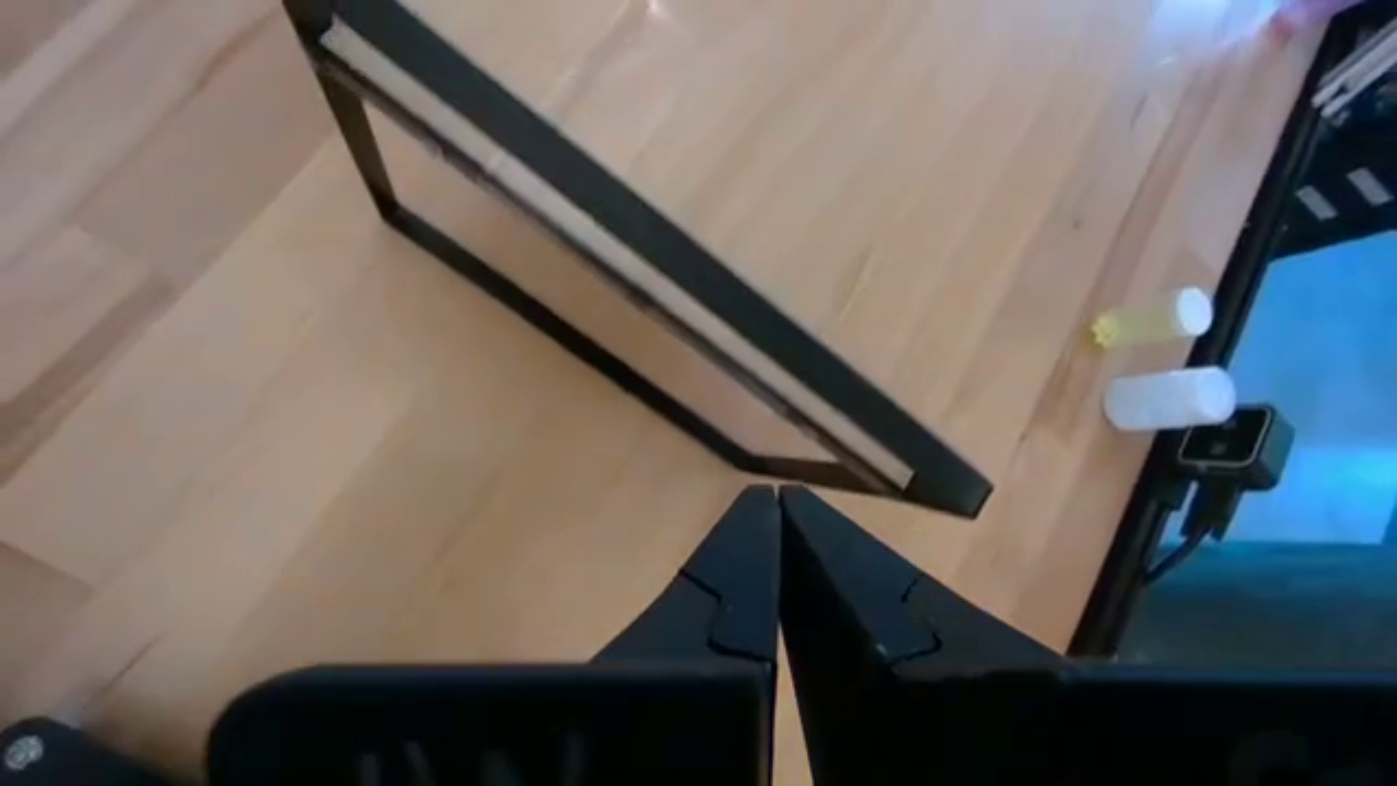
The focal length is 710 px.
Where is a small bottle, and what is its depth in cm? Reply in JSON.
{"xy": [1175, 400], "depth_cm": 39.5}
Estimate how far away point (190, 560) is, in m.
0.27
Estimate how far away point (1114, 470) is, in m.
0.44
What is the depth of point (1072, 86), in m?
0.25
